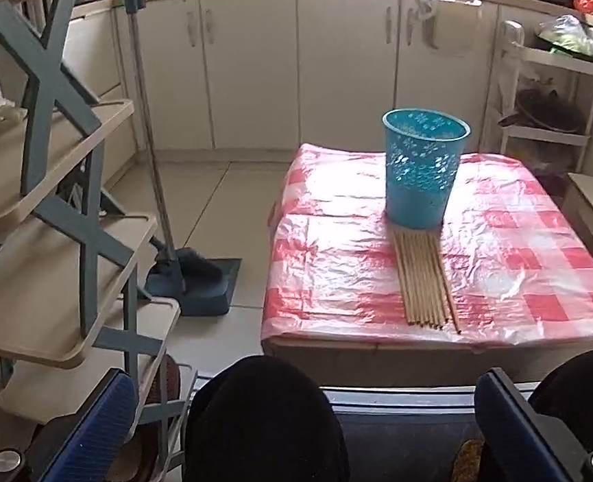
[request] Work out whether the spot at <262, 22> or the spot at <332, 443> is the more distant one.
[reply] The spot at <262, 22>
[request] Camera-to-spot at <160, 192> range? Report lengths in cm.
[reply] 87.2 cm
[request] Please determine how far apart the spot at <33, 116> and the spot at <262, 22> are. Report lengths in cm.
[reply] 134.7 cm
